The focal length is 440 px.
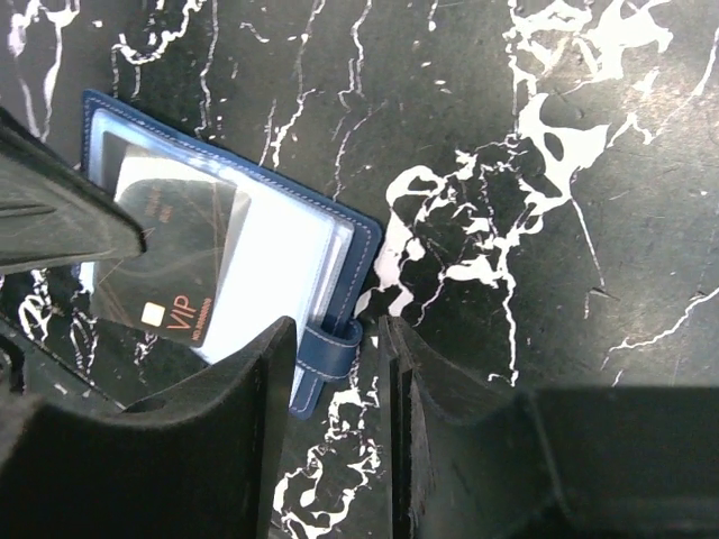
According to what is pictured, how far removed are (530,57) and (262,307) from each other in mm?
140

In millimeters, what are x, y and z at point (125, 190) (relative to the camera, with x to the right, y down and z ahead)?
(-107, -38, 199)

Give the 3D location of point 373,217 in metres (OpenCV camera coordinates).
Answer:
(0.005, -0.022, 0.171)

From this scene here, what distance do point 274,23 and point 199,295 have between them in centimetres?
11.9

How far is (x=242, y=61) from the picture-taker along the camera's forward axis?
0.174m

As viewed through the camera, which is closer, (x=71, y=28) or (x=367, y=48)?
(x=367, y=48)

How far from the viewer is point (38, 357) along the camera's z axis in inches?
11.89

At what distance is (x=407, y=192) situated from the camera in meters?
0.163

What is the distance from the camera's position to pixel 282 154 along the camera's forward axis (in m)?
0.179

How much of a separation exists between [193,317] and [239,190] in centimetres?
6.7

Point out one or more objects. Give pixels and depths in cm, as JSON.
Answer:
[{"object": "black credit card", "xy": [169, 270], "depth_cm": 19.9}]

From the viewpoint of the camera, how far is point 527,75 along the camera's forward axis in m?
0.138

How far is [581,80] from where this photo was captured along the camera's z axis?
13.2 centimetres

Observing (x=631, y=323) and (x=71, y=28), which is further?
(x=71, y=28)

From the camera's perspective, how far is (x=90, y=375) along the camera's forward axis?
0.279 m

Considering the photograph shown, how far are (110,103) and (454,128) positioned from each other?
15.7 centimetres

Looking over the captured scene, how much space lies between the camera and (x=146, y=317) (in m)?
0.207
